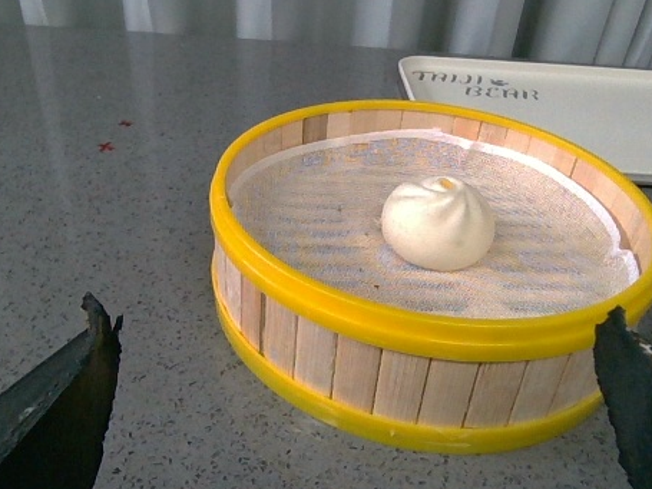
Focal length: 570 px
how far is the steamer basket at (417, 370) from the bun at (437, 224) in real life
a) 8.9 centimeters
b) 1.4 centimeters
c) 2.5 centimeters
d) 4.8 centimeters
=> a
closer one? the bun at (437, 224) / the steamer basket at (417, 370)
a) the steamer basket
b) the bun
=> a
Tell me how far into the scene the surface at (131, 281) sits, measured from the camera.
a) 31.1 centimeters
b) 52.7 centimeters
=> a
